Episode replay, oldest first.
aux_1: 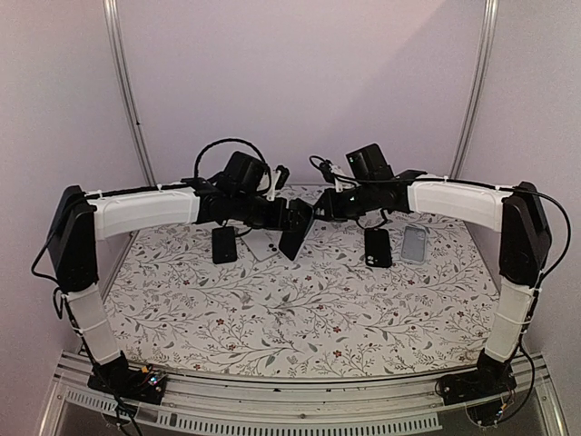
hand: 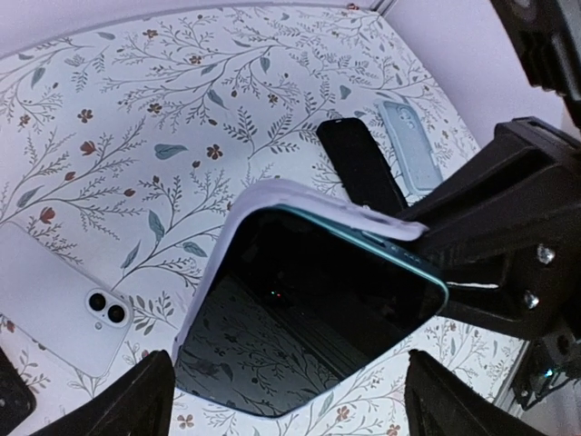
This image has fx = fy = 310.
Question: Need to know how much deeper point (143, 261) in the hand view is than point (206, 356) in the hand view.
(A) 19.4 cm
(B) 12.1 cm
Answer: B

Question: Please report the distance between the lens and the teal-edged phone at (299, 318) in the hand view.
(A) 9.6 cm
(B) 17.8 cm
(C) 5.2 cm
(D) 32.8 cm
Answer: A

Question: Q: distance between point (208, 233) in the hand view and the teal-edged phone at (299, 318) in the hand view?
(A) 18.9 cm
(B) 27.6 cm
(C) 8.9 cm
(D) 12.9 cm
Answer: A

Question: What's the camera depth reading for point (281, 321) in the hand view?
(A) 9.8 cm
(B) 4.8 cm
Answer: A

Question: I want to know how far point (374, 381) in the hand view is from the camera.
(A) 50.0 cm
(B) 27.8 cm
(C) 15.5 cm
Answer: B

